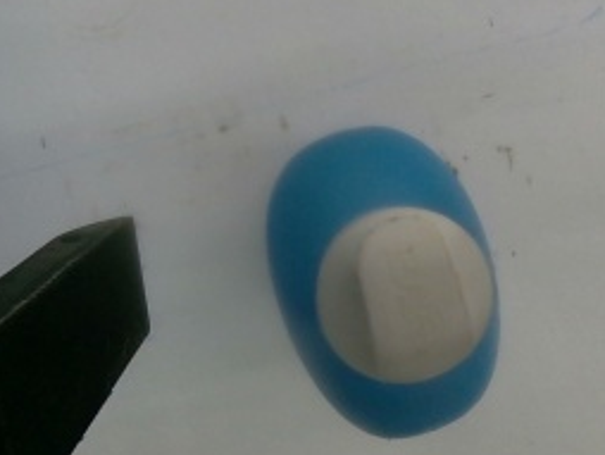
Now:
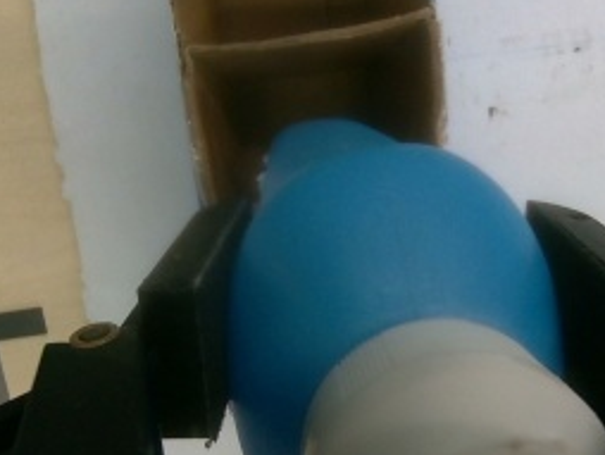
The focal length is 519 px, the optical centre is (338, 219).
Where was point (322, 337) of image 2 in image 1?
moved
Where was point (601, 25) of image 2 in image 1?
[251, 91]
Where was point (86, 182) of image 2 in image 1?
out of view
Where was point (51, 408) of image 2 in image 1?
on the gripper
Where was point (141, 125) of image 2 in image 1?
out of view
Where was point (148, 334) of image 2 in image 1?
on the gripper
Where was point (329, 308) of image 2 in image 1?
moved
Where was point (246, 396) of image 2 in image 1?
on the gripper
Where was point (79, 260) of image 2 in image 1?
out of view
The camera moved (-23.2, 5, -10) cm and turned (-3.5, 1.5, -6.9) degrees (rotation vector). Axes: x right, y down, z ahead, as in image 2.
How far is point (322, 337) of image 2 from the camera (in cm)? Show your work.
Match in image 1: it moved, so can't triangulate
Depth by eye ≈ 7.4 cm
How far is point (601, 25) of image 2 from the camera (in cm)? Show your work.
Match in image 1: (251, 91)
Lens distortion: small
With the camera's turn undone = (251, 91) rotated by (3.5, -1.5, 6.9) degrees = (254, 46)
Shift in x = 254 - 601 = -347 px
Pixels from centre = 254 - 338 = -84 px
Depth = (focal length × move right - pixels from centre × move ahead) / shift = (519 × (-23.2) - (-84) × (-10)) / (-347) = (-12040.8 - 840) / (-347) = -12880.8 / (-347) = 37.1 cm
